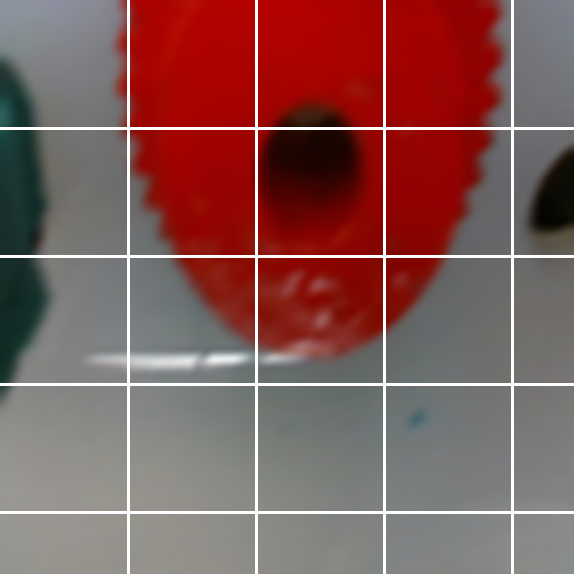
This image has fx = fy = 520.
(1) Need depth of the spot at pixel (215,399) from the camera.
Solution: 31.5 centimeters
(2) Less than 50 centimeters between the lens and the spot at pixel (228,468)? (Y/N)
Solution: Y
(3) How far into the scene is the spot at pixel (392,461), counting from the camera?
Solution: 32.3 centimeters
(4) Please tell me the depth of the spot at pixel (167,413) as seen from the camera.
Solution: 32.0 centimeters
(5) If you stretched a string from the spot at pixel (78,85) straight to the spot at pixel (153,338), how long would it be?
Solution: 15.3 centimeters
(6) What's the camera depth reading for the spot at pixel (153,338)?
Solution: 30.6 centimeters
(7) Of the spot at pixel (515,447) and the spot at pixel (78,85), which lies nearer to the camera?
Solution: The spot at pixel (78,85)
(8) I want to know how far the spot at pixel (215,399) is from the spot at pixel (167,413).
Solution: 3.4 centimeters
